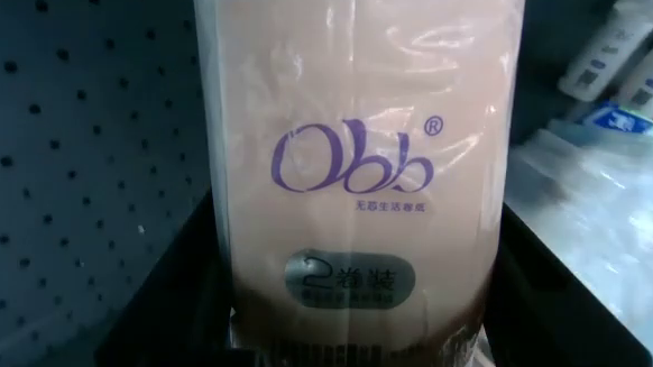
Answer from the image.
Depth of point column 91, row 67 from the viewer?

around 23 centimeters

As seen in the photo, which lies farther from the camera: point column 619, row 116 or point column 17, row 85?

point column 619, row 116

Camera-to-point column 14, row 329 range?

around 28 centimeters

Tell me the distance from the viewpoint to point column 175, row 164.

around 31 centimeters

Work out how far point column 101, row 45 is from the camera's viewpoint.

around 23 centimeters

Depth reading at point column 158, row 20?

around 25 centimeters

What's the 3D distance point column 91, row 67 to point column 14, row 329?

around 21 centimeters

